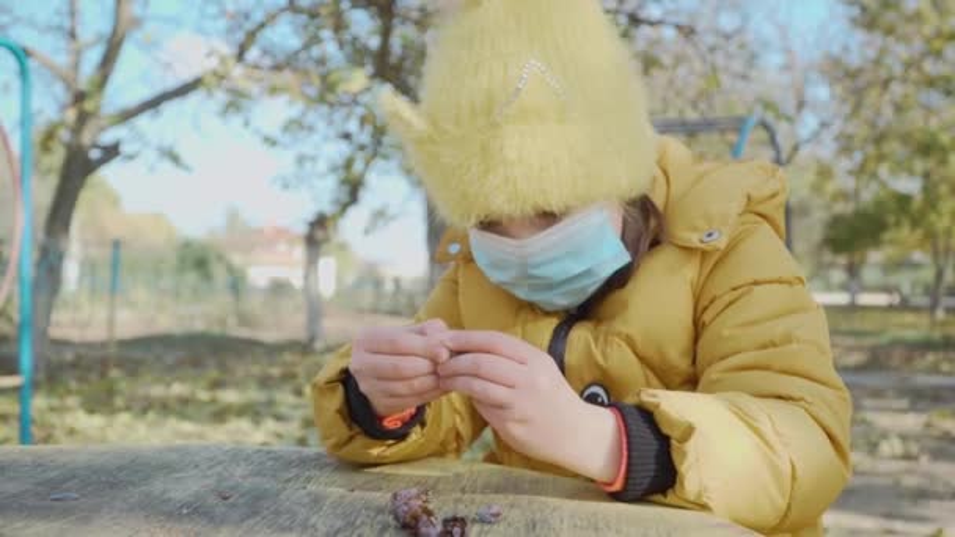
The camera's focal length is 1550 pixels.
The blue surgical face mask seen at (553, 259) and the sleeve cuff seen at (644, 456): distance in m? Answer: 0.24 metres
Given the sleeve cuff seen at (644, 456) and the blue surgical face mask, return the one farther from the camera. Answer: the blue surgical face mask
